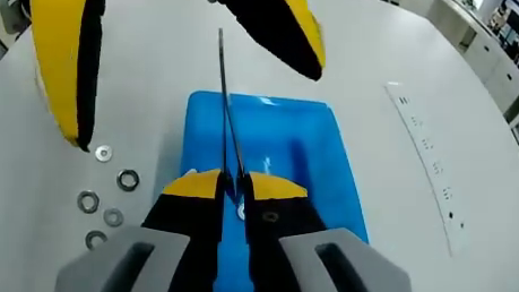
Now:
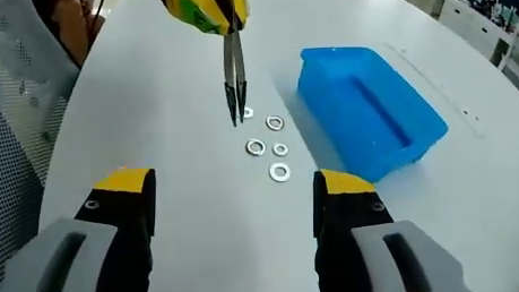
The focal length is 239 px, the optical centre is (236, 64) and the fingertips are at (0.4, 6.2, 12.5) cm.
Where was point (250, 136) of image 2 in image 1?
[91, 185]
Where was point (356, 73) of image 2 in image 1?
[301, 135]
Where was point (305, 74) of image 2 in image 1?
[192, 126]
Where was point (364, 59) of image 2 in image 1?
[316, 119]
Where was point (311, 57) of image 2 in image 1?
[207, 103]
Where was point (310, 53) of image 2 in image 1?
[207, 98]
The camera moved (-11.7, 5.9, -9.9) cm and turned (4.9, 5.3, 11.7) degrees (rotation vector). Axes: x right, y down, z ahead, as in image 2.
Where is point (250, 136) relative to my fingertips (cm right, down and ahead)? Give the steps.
Same point in image 1: (91, 185)
Lens distortion: too large to triangulate
Depth by eye ~ 22.5 cm
Right of the camera = (x - centre x) * depth / focal length = (250 - 236) * 22.5 / 239 = 1.3 cm
Down from the camera = (y - centre y) * depth / focal length = (136 - 64) * 22.5 / 239 = 6.8 cm
Offset = (right, down, depth) - fingertips = (1.3, 6.8, 22.5) - (0.4, 6.2, 12.5) = (0.9, 0.6, 10.0) cm
Between the fingers? no
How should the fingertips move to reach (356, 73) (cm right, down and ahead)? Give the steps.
Same point in image 1: (301, 135)
Lens distortion: significant, but it mostly cancels in the depth
Corrected for the turn = (301, 135) rotated by (-4.9, -5.3, -11.7) degrees = (294, 143)
Parallax in y = 143 - 73 = 70 px
Pixels from centre = 143 - 64 = 79 px
Depth = (focal length * move down - pixels from centre * move ahead) / parallax = (239 * 5.9 - 79 * (-9.9)) / 70 = (1410.1 - (-782.1)) / 70 = 2192.2 / 70 = 31.3 cm
Right of the camera ~ 17.3 cm
Down from the camera ~ 1.2 cm
Offset = (right, down, depth) - fingertips = (17.3, 1.2, 31.3) - (0.4, 6.2, 12.5) = (16.9, -5.0, 18.8) cm
Between the fingers? no
